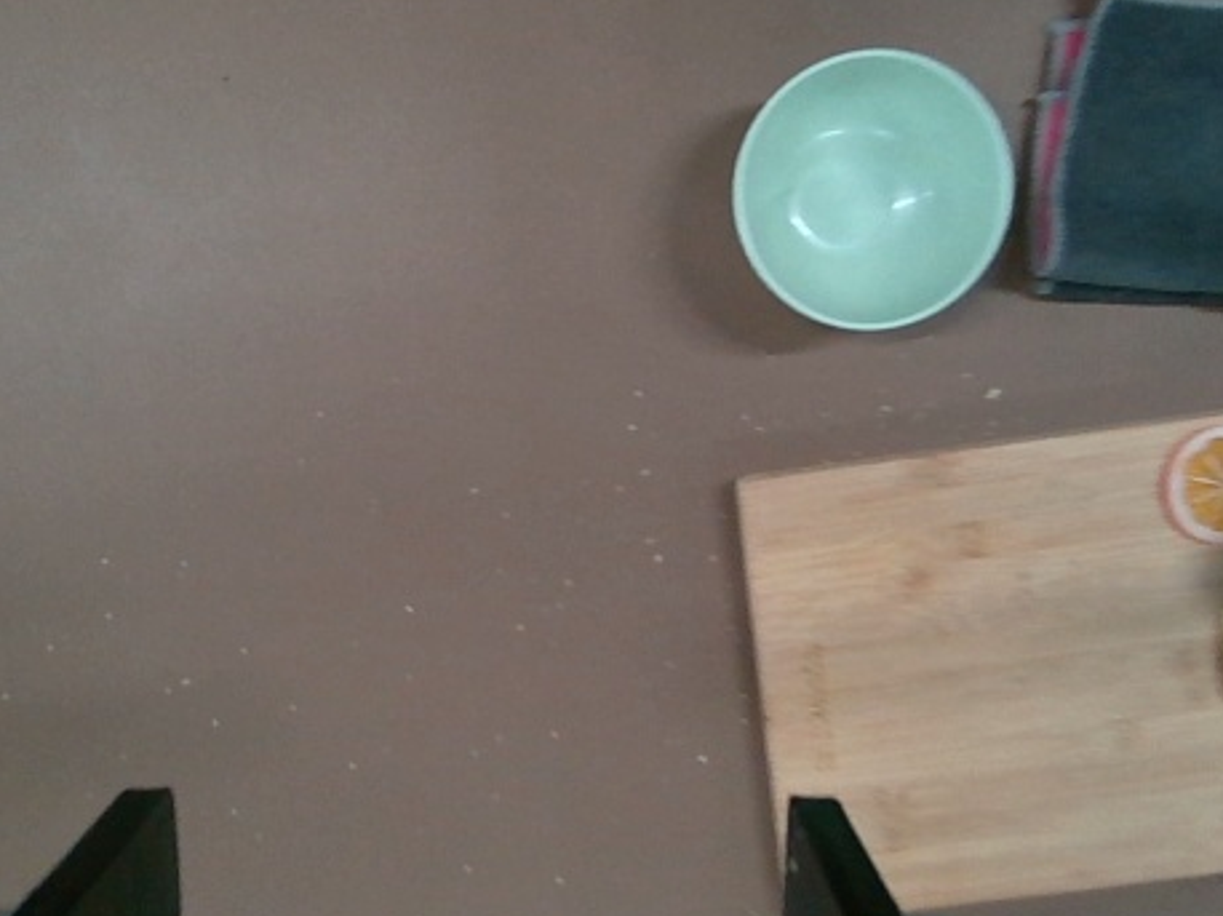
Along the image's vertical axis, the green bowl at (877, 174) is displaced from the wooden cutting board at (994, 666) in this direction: up.
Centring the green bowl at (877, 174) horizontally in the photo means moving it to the left.
